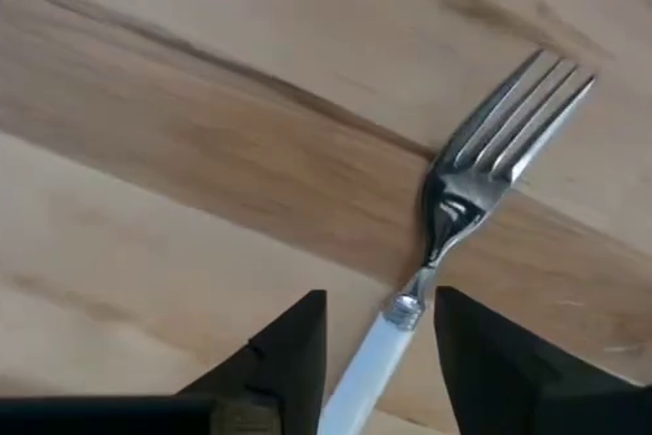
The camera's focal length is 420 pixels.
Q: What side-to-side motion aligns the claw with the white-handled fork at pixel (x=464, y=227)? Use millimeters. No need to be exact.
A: 26 mm to the right
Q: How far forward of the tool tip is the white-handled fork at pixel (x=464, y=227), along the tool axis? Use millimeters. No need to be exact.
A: Approx. 24 mm
